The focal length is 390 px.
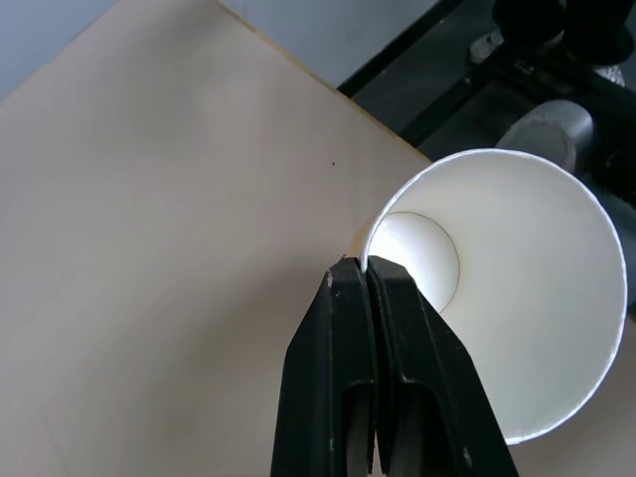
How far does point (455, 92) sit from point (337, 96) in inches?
29.40

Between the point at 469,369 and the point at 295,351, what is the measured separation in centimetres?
2.8

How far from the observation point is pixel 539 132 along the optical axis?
407 millimetres

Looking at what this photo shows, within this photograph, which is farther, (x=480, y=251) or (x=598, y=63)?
(x=598, y=63)

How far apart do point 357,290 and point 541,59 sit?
1084mm

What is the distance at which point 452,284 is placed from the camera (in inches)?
6.46

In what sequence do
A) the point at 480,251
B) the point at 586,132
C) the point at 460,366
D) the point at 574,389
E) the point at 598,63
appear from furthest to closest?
1. the point at 598,63
2. the point at 586,132
3. the point at 480,251
4. the point at 574,389
5. the point at 460,366

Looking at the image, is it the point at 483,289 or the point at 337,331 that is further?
the point at 483,289

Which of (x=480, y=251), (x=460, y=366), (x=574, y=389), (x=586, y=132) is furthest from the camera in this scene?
(x=586, y=132)

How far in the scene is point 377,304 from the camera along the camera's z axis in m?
0.073

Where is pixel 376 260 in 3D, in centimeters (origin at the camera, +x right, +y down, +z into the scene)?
(1.3, 0.5, 9.0)

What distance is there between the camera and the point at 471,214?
0.465 ft

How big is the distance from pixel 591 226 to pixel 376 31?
3.279ft

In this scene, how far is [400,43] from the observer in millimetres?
1031

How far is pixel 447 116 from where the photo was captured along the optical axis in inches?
38.41

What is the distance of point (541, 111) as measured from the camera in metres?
0.412

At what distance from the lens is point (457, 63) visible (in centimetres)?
102.5

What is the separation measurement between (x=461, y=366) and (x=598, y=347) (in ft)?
0.205

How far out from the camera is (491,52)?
101.0 centimetres

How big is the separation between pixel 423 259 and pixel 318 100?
0.241 m

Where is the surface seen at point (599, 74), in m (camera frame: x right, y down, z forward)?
(0.641, -0.380, 0.881)

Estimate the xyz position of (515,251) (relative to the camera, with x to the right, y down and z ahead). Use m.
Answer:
(0.069, 0.004, 0.136)
